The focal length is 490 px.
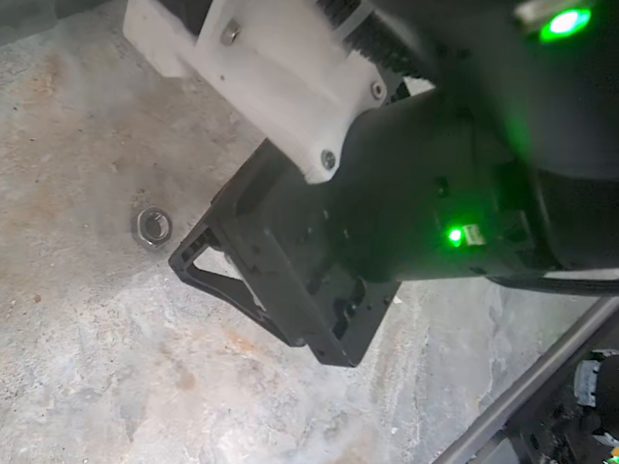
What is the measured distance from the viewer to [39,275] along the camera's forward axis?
0.227 metres

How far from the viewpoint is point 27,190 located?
9.11 inches

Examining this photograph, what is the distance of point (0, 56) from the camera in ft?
0.778

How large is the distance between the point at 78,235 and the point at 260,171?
13.1 centimetres

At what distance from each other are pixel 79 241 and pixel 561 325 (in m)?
0.402

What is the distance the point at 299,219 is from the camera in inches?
6.67

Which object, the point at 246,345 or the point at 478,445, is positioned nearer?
the point at 246,345

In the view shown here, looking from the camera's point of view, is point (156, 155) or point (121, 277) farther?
point (156, 155)

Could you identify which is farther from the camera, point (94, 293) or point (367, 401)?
point (367, 401)

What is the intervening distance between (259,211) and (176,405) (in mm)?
150

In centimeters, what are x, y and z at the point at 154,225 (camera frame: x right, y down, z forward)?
(-9.0, -0.3, 27.3)

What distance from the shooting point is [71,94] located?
258 mm

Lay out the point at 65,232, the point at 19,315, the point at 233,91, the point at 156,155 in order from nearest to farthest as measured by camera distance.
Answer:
the point at 233,91 → the point at 19,315 → the point at 65,232 → the point at 156,155

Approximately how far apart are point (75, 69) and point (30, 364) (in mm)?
159

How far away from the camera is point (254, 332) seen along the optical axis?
0.982 feet

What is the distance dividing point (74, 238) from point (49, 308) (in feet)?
0.125

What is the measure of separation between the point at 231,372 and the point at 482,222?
175mm

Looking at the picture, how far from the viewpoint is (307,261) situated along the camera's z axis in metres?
0.173

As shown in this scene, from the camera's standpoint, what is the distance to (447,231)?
0.165 meters

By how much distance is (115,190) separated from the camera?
263 millimetres

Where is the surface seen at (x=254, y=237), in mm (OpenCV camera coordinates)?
(-19, 2, 165)

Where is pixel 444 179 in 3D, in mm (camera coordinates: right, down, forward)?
(36, -13, 161)

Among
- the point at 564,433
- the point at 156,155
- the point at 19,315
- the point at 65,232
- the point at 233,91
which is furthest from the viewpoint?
the point at 564,433
